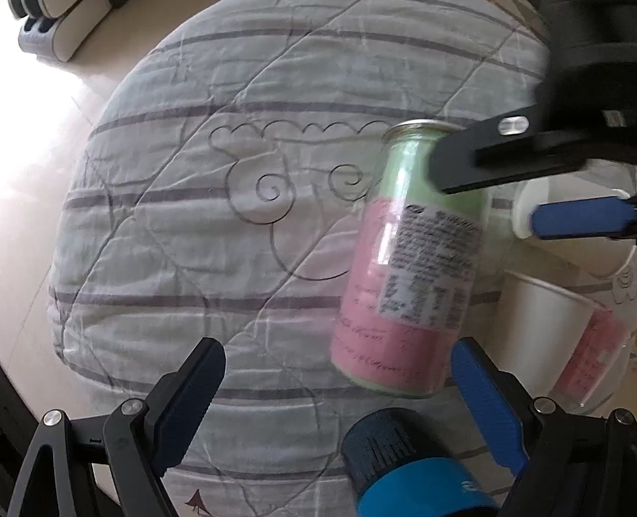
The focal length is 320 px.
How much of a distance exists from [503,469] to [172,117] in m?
0.386

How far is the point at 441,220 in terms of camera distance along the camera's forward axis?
0.430ft

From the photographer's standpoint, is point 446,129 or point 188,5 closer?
point 446,129

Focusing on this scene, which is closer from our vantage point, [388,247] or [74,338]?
[388,247]

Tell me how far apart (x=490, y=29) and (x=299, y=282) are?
27.8 cm

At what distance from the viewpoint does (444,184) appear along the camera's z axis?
0.300ft

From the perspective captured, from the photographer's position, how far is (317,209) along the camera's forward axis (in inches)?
7.47

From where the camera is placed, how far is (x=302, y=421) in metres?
0.188

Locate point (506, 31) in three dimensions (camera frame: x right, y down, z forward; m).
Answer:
(0.174, -0.215, 0.200)

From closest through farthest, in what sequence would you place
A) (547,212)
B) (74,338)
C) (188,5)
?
(547,212), (74,338), (188,5)

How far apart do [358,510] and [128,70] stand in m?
1.359

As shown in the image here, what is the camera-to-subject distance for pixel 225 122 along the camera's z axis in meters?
0.187

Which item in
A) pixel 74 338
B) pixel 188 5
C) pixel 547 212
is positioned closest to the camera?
pixel 547 212

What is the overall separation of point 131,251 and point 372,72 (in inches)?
8.03

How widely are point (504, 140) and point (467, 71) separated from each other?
190 mm

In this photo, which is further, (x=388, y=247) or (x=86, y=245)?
(x=86, y=245)

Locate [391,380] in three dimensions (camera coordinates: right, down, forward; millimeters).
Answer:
(32, 55, 130)

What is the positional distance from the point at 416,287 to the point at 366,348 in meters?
0.036

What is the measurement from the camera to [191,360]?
0.098 m

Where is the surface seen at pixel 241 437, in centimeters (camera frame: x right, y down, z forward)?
(-5.4, 12.1, 18.5)

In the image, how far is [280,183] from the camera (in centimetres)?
18.9

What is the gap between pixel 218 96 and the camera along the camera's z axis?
7.37 inches

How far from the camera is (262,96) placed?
18.9cm
